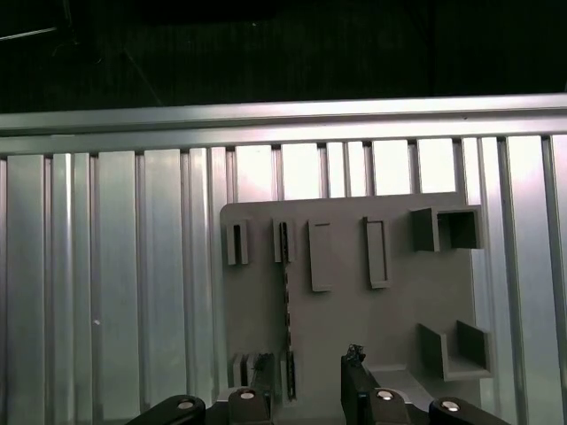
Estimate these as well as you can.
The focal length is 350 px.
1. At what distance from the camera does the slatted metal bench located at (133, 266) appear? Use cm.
29.7
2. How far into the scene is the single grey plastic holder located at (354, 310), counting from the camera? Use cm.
29.2
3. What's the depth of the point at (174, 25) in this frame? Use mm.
1108
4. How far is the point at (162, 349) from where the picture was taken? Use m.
0.294
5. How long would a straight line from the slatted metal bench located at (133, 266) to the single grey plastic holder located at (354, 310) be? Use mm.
191
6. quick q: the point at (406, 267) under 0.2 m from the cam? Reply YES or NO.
NO
